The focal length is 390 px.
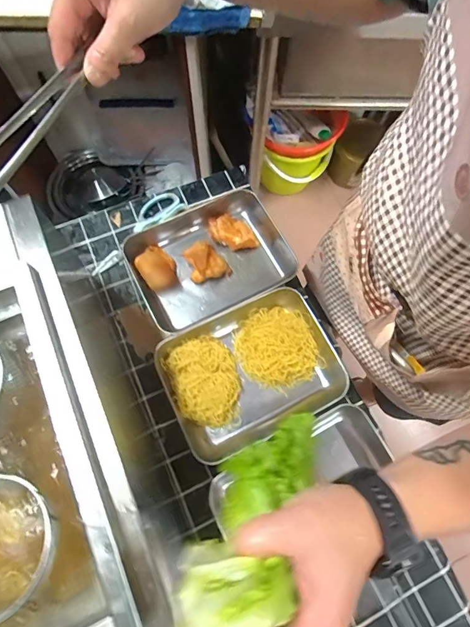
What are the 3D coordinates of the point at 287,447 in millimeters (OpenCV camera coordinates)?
(41, 104, 304)

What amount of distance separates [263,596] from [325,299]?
1.848 feet

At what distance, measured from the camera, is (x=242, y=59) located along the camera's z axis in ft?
4.126

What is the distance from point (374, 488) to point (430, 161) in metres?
0.240

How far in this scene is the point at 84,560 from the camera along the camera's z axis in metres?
0.394

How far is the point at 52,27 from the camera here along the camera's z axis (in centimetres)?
29.5

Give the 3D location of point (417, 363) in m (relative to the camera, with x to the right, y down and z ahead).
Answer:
(0.256, 0.070, 0.543)

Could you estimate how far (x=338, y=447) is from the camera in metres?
0.809

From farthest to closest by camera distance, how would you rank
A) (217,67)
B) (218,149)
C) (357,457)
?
(218,149) → (217,67) → (357,457)

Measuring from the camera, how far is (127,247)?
65.9 cm

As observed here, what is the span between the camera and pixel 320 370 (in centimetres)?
62.2

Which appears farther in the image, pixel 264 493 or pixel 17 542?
pixel 17 542

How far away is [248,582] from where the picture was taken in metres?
0.236

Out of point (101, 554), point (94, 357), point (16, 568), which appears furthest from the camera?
point (94, 357)

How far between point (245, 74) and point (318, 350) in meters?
1.104

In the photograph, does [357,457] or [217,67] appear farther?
[217,67]

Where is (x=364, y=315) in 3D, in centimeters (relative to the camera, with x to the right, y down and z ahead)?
(18.7, 0.2, 55.6)

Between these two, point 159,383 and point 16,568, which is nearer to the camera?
point 16,568

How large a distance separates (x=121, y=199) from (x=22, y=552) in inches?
46.74

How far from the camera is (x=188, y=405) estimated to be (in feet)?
1.912

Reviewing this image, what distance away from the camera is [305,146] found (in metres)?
1.276

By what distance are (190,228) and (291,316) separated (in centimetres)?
24.2

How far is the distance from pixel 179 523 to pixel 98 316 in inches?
13.41
